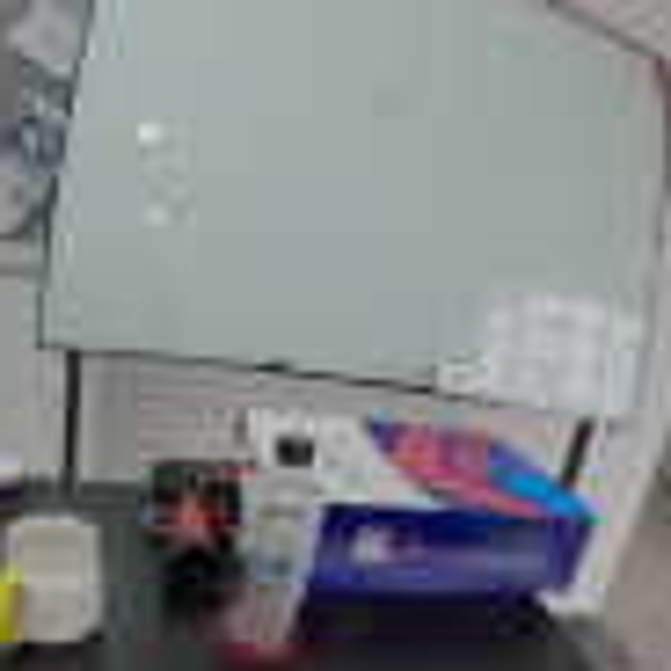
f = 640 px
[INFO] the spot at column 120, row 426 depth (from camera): 1474 millimetres
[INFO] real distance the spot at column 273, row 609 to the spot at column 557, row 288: 960 millimetres
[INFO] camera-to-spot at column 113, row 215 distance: 1018 millimetres
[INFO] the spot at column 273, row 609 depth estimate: 492 millimetres
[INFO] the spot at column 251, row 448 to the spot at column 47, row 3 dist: 1215 millimetres
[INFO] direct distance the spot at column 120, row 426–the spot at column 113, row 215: 643 millimetres
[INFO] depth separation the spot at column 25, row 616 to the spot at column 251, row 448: 349 millimetres
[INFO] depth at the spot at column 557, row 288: 1240 millimetres
